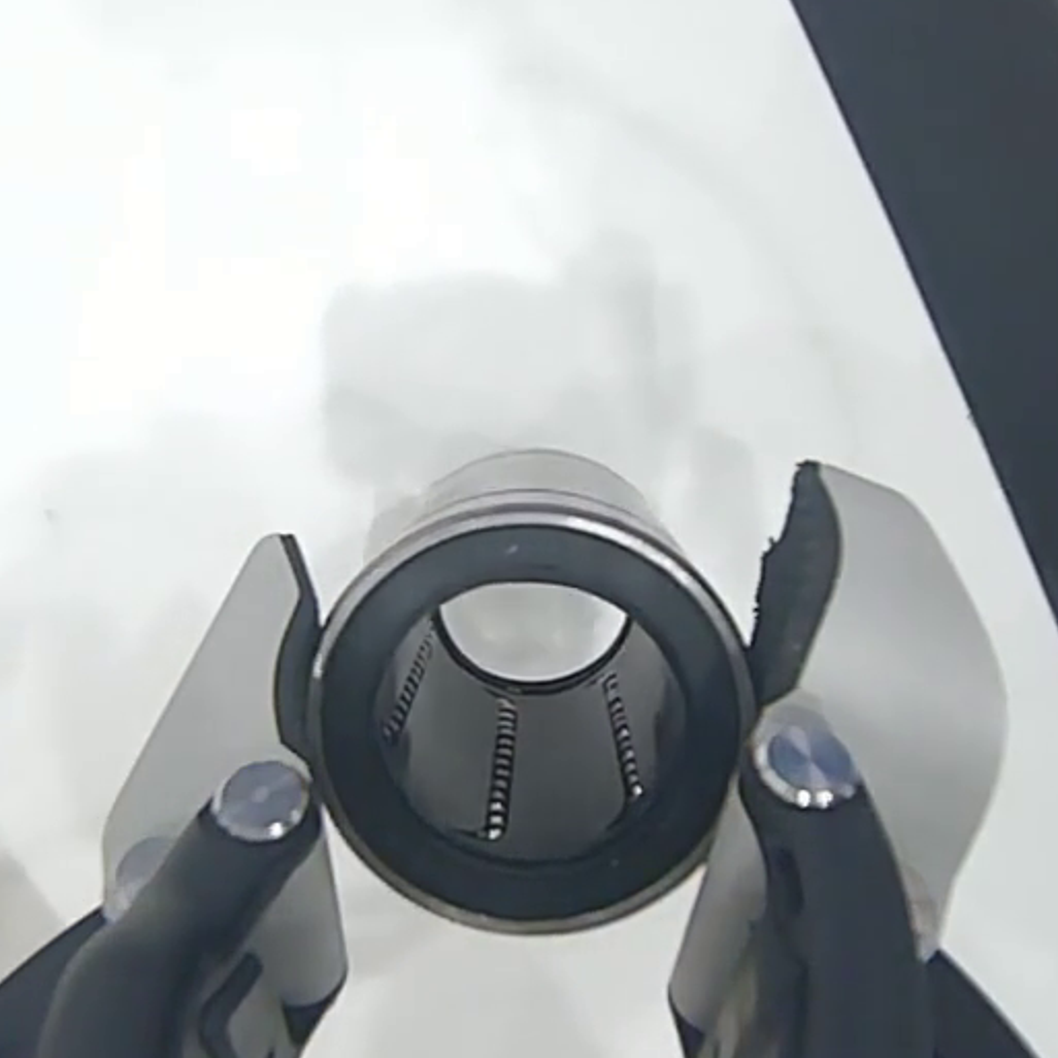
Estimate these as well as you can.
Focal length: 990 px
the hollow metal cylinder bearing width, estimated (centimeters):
5.0
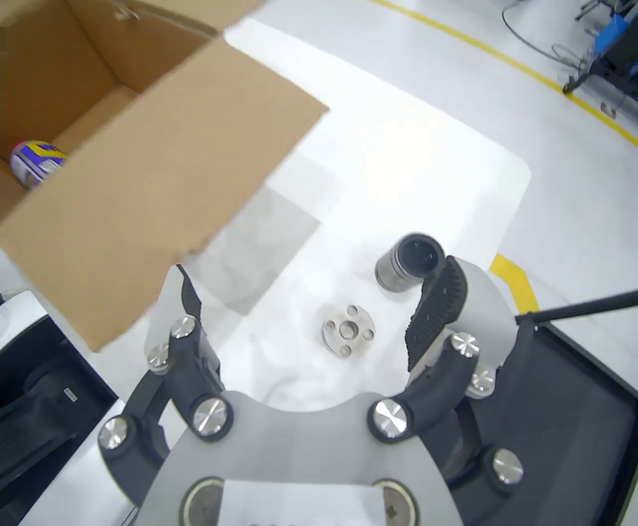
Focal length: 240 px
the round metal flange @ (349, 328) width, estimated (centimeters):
6.1
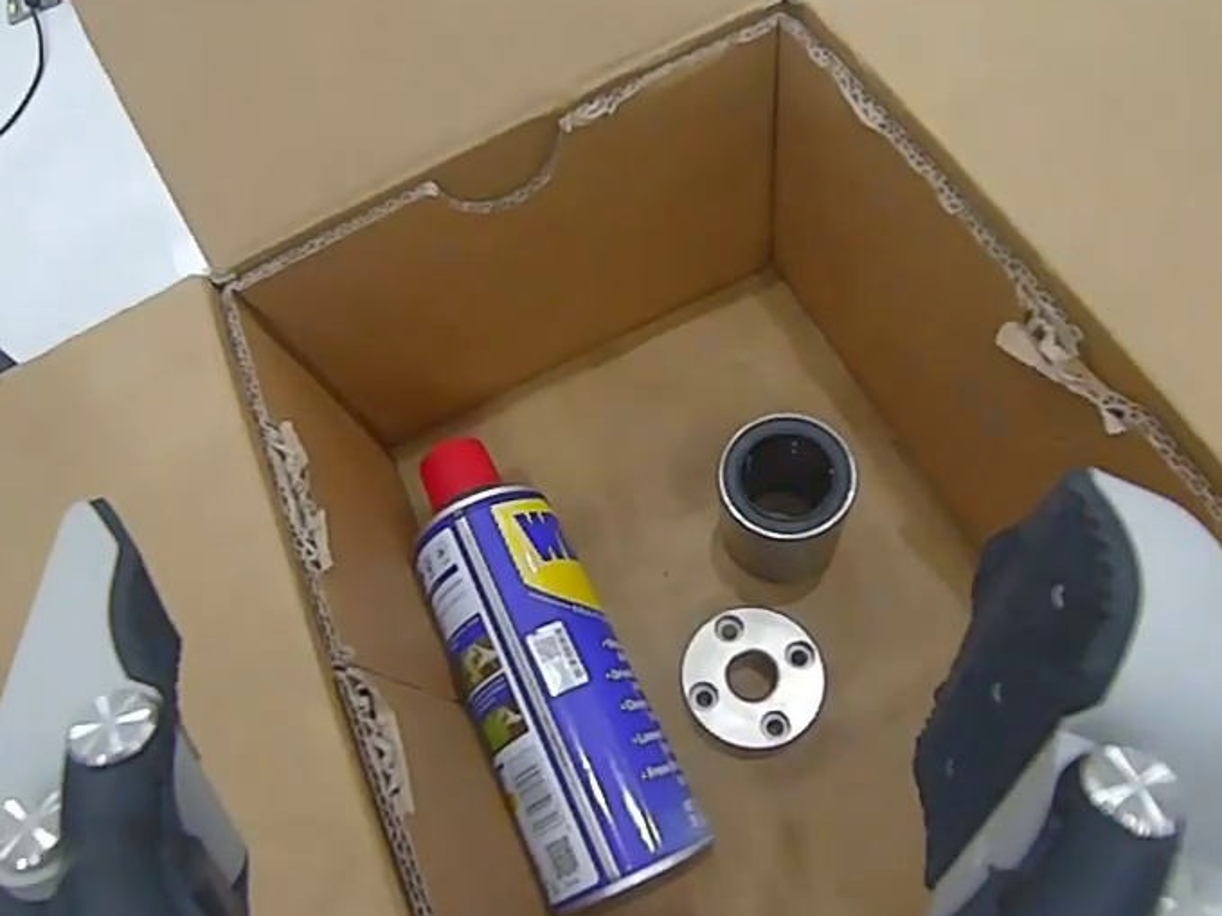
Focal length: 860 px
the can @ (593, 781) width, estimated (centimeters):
6.3
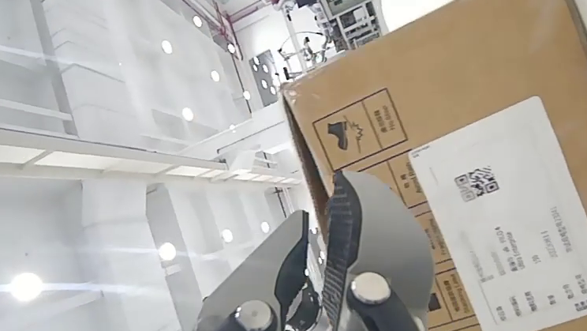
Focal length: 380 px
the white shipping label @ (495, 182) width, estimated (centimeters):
7.6
